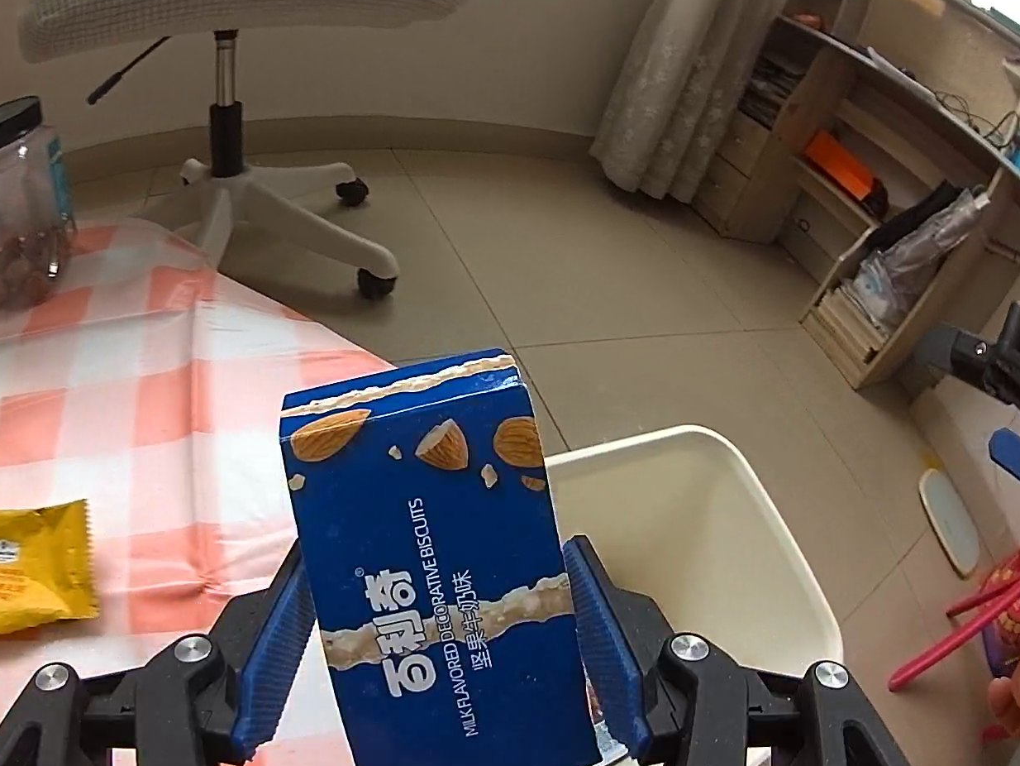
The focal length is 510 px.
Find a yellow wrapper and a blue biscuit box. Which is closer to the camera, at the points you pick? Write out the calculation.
Yellow wrapper: pixel (31, 557), depth ≈ 19.4 cm
Blue biscuit box: pixel (417, 486), depth ≈ 10.2 cm
Compare the depths: 10.2 < 19.4
Closer to the camera: blue biscuit box
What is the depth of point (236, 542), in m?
0.24
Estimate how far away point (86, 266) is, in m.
0.34
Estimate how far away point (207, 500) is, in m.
0.25
